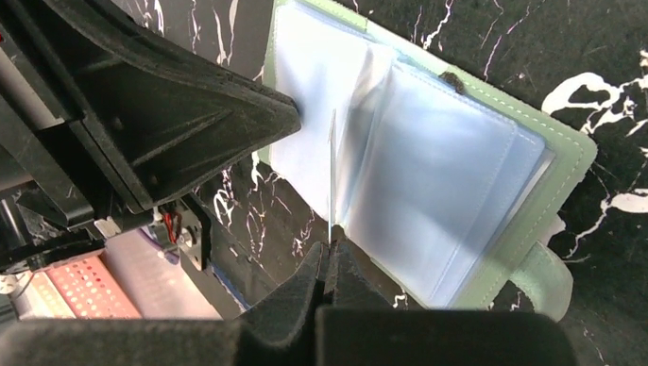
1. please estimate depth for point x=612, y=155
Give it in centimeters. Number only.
11.9
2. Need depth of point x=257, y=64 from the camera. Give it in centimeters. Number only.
24.3
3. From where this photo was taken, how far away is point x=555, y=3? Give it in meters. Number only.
0.120
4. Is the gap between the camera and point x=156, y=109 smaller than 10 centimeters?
no
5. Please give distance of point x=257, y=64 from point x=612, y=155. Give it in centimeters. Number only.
18.7
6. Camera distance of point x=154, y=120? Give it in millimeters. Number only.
175
